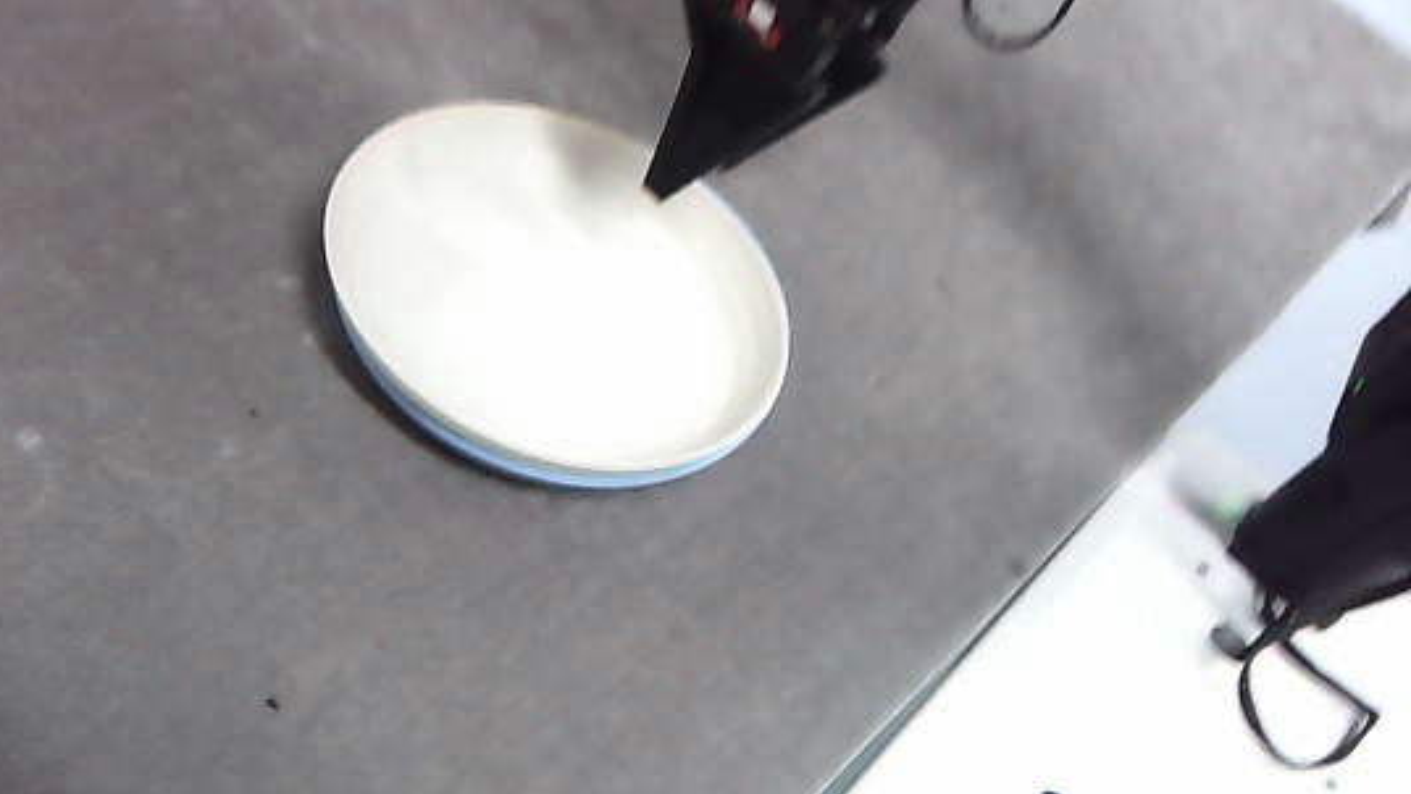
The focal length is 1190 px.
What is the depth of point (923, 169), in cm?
64.8
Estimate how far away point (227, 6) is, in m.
0.58
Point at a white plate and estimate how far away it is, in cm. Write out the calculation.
Pixel: (574, 327)
Endpoints: (327, 223), (783, 375)
Apparent size = sqrt((783 - 327)^2 + (375 - 223)^2) = 481 px
Physical size: about 20.1 cm
Distance from the camera = focal length * physical size / apparent size = 1190 * 20.1 / 481 = 49.7 cm
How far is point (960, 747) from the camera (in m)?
0.47
